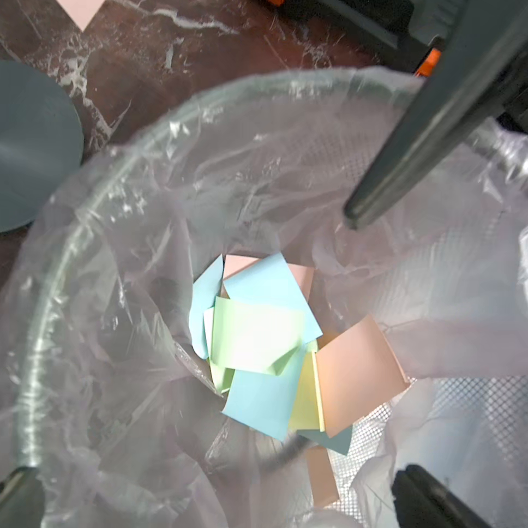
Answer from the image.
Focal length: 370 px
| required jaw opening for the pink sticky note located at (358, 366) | 0.06 m |
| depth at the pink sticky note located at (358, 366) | 0.26 m |
